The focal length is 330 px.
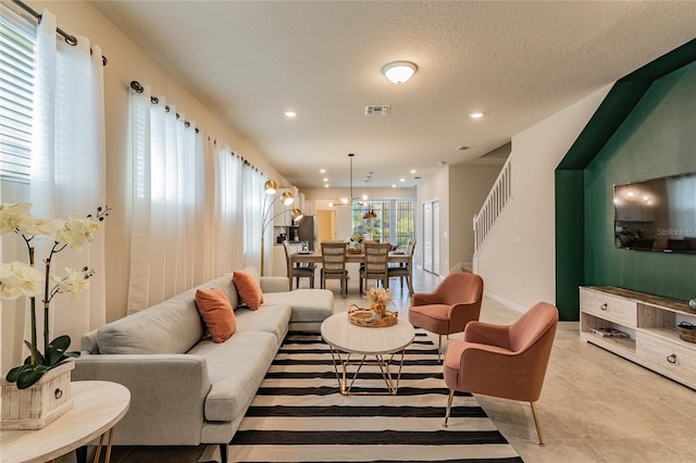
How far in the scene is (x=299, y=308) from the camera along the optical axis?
3799 millimetres

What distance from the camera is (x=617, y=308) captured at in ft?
10.9

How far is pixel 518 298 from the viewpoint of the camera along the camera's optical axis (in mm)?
5160

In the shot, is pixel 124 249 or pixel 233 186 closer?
pixel 124 249

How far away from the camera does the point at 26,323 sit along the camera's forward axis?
5.26ft

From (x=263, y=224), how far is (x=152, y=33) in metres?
3.95

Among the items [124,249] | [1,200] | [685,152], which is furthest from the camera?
[685,152]

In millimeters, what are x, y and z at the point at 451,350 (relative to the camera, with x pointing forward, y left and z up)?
(2434, -772, -885)

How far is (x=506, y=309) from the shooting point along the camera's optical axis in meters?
5.27

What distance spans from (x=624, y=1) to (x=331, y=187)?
9783mm

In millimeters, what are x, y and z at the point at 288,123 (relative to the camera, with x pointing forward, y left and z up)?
(4516, 817, 1492)

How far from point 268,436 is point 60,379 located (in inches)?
48.4

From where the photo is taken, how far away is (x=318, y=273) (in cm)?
858

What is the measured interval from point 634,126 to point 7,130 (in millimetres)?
5143

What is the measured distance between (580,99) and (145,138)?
14.8 ft

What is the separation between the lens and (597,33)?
8.09ft

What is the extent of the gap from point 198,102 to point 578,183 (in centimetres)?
479

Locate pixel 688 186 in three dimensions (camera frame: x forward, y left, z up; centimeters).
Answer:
(286, -298, 39)

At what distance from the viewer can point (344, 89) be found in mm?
3424

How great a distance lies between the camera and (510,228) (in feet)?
17.6

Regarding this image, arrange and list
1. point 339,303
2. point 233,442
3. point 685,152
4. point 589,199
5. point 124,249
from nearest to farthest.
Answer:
point 233,442 → point 124,249 → point 685,152 → point 589,199 → point 339,303

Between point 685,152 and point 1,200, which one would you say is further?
point 685,152

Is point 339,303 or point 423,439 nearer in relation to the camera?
point 423,439
